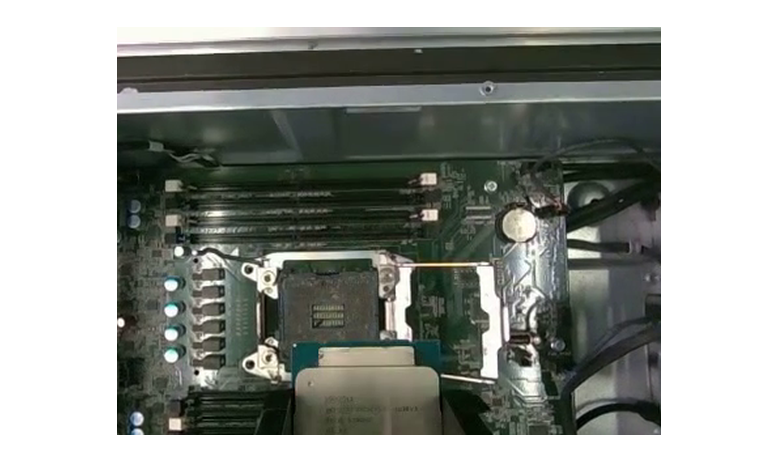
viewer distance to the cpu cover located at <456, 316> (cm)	31
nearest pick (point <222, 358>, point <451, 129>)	point <451, 129>
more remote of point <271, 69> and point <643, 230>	point <643, 230>
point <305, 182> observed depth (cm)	31
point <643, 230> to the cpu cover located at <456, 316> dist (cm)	13
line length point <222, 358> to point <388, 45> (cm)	22
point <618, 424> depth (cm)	33
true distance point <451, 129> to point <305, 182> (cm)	10
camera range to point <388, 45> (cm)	34
